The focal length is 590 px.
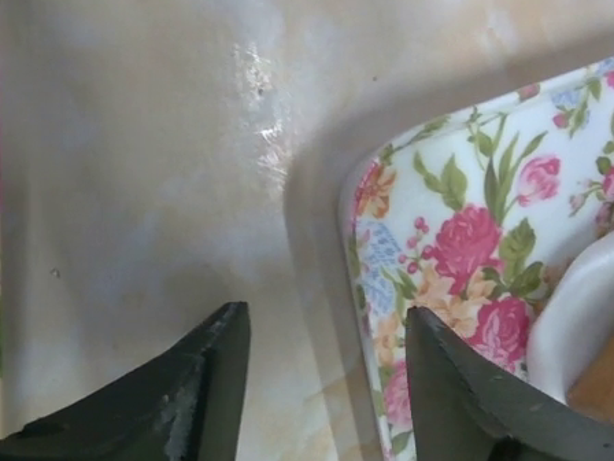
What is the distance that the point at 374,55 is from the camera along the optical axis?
15.2 centimetres

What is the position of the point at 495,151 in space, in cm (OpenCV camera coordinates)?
(5.7, -2.4, 17.7)

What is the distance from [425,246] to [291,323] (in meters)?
0.05

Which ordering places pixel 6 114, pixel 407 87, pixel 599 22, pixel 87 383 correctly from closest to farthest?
pixel 6 114
pixel 87 383
pixel 407 87
pixel 599 22

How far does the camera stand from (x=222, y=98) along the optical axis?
137 mm

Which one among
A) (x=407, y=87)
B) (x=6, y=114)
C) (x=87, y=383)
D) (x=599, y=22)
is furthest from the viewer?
(x=599, y=22)

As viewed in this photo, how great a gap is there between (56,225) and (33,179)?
0.036ft

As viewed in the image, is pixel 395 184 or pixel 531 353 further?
pixel 531 353

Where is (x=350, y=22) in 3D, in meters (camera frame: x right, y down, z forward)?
(0.011, -0.051, 0.147)

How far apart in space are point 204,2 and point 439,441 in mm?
101

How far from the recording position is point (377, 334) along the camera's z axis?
0.17 metres

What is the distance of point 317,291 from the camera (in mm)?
162

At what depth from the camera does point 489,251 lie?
186mm

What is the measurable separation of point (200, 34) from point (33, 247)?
5.8 centimetres

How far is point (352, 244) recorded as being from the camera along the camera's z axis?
0.16 metres

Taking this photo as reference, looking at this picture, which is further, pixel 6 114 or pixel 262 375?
pixel 262 375

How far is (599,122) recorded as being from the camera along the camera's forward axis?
19.5cm

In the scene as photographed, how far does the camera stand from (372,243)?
0.17 m

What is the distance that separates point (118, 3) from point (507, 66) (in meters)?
0.11

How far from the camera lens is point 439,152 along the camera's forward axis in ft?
0.55

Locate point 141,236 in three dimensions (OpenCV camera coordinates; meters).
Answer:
(-0.038, 0.001, 0.136)

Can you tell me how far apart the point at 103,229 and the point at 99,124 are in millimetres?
23

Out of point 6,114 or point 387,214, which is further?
point 387,214
